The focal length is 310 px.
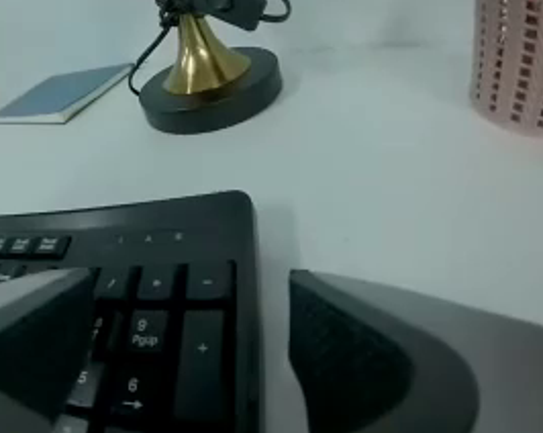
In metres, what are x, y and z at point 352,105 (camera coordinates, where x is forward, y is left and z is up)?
(0.230, -0.064, 0.081)

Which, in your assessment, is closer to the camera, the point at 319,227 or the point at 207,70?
the point at 319,227

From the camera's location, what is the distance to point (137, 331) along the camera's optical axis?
0.113 m

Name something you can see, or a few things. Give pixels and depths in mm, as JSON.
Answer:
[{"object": "keyboard", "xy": [147, 385], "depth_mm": 105}]

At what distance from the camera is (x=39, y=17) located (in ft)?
1.106

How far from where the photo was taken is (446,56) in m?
0.252

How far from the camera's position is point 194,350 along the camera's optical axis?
0.373ft

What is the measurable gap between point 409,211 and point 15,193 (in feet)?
0.965

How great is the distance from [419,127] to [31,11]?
57.0 cm

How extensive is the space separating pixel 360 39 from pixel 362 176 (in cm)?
18.2

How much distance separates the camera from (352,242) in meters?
0.158

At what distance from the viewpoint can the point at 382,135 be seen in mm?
201

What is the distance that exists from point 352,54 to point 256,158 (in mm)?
169

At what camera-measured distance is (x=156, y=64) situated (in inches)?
14.07

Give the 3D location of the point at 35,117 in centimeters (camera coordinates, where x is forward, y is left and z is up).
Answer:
(29.9, 29.0, 10.9)

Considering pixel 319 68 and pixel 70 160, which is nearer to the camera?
pixel 70 160

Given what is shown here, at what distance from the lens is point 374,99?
0.230 meters

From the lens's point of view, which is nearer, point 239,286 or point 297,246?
point 239,286
